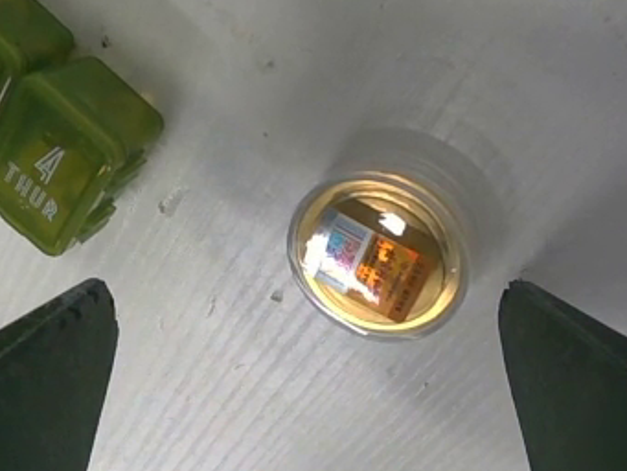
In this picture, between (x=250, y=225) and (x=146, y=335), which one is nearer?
(x=250, y=225)

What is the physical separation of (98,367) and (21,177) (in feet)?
0.17

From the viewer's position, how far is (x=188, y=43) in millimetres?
158

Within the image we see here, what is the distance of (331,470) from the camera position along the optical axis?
202mm

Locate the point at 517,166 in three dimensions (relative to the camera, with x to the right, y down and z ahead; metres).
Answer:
(0.040, -0.014, 0.141)

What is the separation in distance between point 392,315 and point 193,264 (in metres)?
0.06

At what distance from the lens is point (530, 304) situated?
13.1cm

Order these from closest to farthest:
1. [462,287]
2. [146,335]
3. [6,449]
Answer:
1. [6,449]
2. [462,287]
3. [146,335]

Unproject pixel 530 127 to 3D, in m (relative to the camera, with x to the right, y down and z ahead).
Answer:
(0.042, -0.021, 0.137)

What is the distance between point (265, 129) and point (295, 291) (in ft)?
0.14

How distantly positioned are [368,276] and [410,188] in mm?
20

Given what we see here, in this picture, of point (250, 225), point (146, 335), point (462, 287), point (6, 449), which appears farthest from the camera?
point (146, 335)

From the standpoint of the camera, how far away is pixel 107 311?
146mm

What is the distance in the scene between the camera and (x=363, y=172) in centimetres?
15.5

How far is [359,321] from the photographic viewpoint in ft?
0.51

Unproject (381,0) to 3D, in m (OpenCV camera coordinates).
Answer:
(0.013, -0.045, 0.137)

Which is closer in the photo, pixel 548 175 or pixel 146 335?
pixel 548 175

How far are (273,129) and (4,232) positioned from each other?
3.94 inches

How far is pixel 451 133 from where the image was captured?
5.66 inches

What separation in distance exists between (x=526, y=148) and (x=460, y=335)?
0.05 meters

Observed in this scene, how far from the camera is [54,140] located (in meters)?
0.15

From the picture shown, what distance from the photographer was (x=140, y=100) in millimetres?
167
